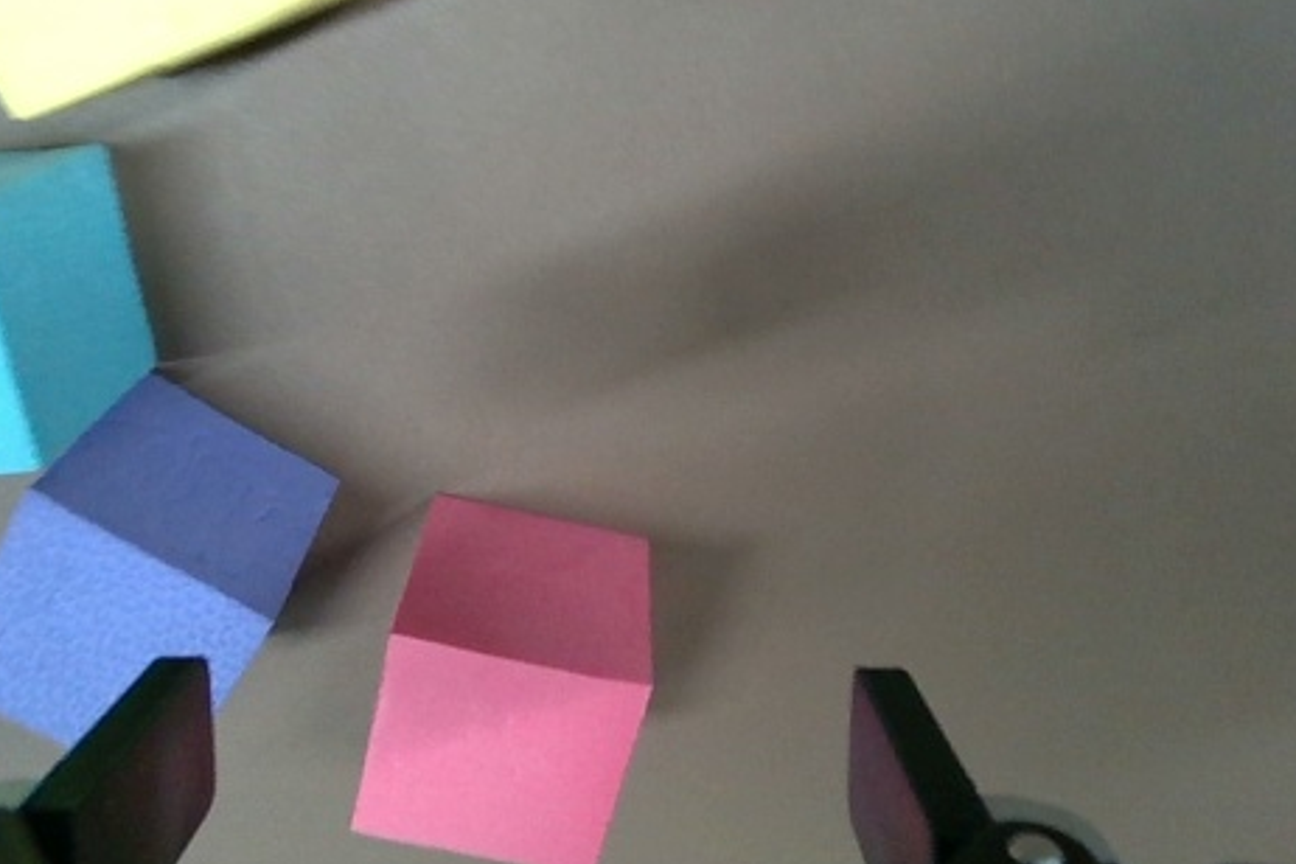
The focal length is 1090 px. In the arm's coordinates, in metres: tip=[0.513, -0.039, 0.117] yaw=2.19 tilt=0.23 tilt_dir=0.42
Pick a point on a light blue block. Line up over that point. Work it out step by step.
Light blue block: pixel (71, 610)
Spot straight below the gripper: (582, 407)
Gap right in the image ≈ -0.109 m
Gap up in the image ≈ -0.023 m
Image right, in the arm's axes = (cos(yaw), sin(yaw)) = (cos(2.19), sin(2.19)) = (-0.580, 0.814)
Image up, in the arm's axes = (-sin(yaw), cos(yaw)) = (-0.814, -0.580)
Move = gap right * image right + gap up * image up = -0.109 * (-0.580, 0.814) + (-0.023) * (-0.814, -0.580) = (0.082, -0.075) m
Target = tip + move = (0.513, -0.039) + (0.082, -0.075) = (0.595, -0.114) m
Length of the move = sqrt(0.082^2 + (-0.075)^2) = 0.111 m
Lined up before the move (within 0.02 m)? 0.111 >= 0.02, so no
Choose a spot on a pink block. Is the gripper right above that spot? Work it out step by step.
Pink block: pixel (520, 663)
Spot straight below the gripper: (582, 407)
Gap right in the image ≈ -0.011 m
Gap up in the image ≈ -0.038 m
Image right, in the arm's axes = (cos(yaw), sin(yaw)) = (cos(2.19), sin(2.19)) = (-0.580, 0.814)
Image up, in the arm's axes = (-sin(yaw), cos(yaw)) = (-0.814, -0.580)
Move = gap right * image right + gap up * image up = -0.011 * (-0.580, 0.814) + (-0.038) * (-0.814, -0.580) = (0.037, 0.013) m
Target = tip + move = (0.513, -0.039) + (0.037, 0.013) = (0.550, -0.026) m
Length of the move = sqrt(0.037^2 + 0.013^2) = 0.039 m
Lined up (within 0.02 m)? 0.039 >= 0.02, so no
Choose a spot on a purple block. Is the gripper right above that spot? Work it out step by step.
Purple block: pixel (164, 537)
Spot straight below the gripper: (582, 407)
Gap right in the image ≈ -0.089 m
Gap up in the image ≈ -0.009 m
Image right, in the arm's axes = (cos(yaw), sin(yaw)) = (cos(2.19), sin(2.19)) = (-0.580, 0.814)
Image up, in the arm's axes = (-sin(yaw), cos(yaw)) = (-0.814, -0.580)
Move = gap right * image right + gap up * image up = -0.089 * (-0.580, 0.814) + (-0.009) * (-0.814, -0.580) = (0.059, -0.067) m
Target = tip + move = (0.513, -0.039) + (0.059, -0.067) = (0.572, -0.106) m
Length of the move = sqrt(0.059^2 + (-0.067)^2) = 0.089 m
Lined up (within 0.02 m)? 0.089 >= 0.02, so no
